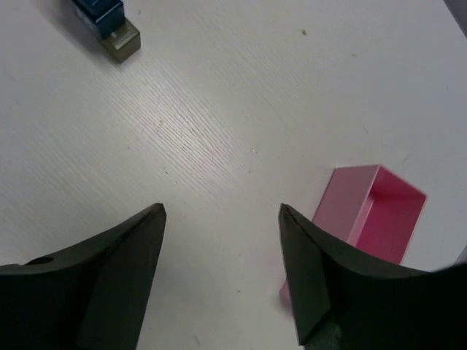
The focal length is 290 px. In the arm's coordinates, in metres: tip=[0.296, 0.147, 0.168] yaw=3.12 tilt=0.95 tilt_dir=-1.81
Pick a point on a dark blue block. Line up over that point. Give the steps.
Dark blue block: at (93, 10)
Going straight down, the gripper lands at: (183, 199)
Offset right in the image: about -0.078 m
Offset up in the image: about 0.145 m
Image right, in the arm's axes = (cos(yaw), sin(yaw)) = (cos(3.12), sin(3.12)) = (-1.000, 0.022)
Image up, in the arm's axes = (-sin(yaw), cos(yaw)) = (-0.022, -1.000)
Move = offset right * image right + offset up * image up = -0.078 * (-1.000, 0.022) + 0.145 * (-0.022, -1.000) = (0.075, -0.147) m
Goal = tip + move = (0.296, 0.147) + (0.075, -0.147) = (0.371, 0.000) m
Distance to move = sqrt(0.075^2 + (-0.147)^2) = 0.165 m
Lined up before moving (within 0.02 m)? 0.165 >= 0.02, so no
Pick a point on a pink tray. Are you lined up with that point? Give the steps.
Pink tray: at (370, 209)
Going straight down, the gripper lands at: (183, 199)
Offset right in the image: about 0.236 m
Offset up in the image: about -0.014 m
Image right, in the arm's axes = (cos(yaw), sin(yaw)) = (cos(3.12), sin(3.12)) = (-1.000, 0.022)
Image up, in the arm's axes = (-sin(yaw), cos(yaw)) = (-0.022, -1.000)
Move = offset right * image right + offset up * image up = 0.236 * (-1.000, 0.022) + (-0.014) * (-0.022, -1.000) = (-0.236, 0.019) m
Goal = tip + move = (0.296, 0.147) + (-0.236, 0.019) = (0.060, 0.166) m
Distance to move = sqrt((-0.236)^2 + 0.019^2) = 0.237 m
Lined up (within 0.02 m)? 0.237 >= 0.02, so no
